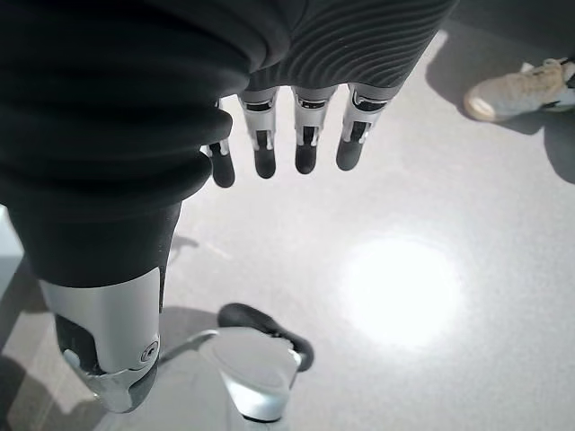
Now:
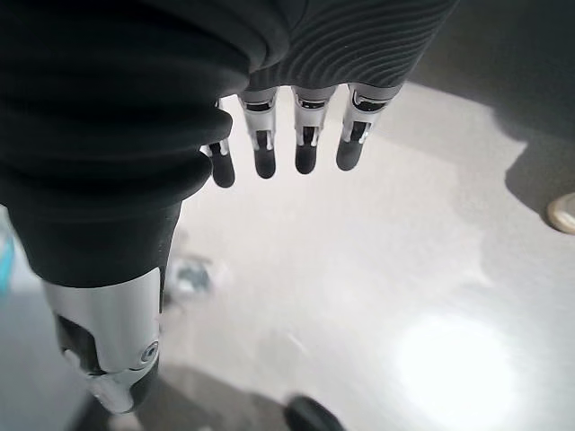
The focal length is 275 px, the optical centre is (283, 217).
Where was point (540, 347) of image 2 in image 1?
[454, 227]
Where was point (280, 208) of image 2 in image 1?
hidden
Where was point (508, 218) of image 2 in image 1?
[427, 113]
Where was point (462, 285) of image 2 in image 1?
[385, 181]
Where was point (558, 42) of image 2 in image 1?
out of view
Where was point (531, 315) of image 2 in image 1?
[446, 200]
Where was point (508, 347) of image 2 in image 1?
[426, 231]
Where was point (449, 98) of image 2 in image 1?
out of view
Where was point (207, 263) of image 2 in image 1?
hidden
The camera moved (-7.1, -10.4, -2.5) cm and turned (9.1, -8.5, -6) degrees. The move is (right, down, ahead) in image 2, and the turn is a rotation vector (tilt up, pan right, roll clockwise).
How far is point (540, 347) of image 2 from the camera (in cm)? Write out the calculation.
In image 1: (454, 227)
Lens distortion: small
Corrected for the turn = (454, 227) rotated by (-9.1, 8.5, 6) degrees = (518, 298)
Disparity in y = 298 - 347 = -49 px
Pixels from centre = 298 - 217 = 81 px
Depth = (focal length * move down - pixels from centre * move ahead) / disparity = (275 * (-10.4) - 81 * (-2.5)) / (-49) = (-2860 - (-202.5)) / (-49) = -2657.5 / (-49) = 54.2 cm
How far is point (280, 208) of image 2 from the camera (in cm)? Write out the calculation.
In image 1: hidden, so can't triangulate
Depth by eye ≈ 72.6 cm
